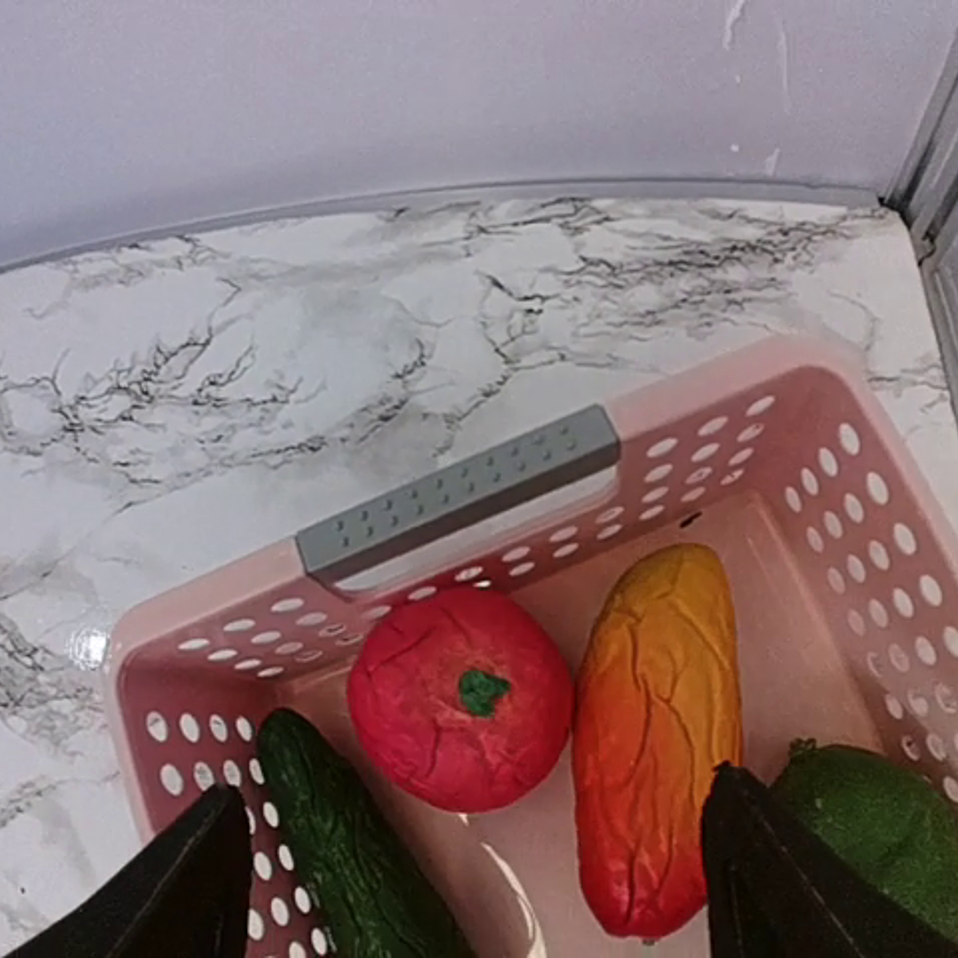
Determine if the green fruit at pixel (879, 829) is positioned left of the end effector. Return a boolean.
false
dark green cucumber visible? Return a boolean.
true
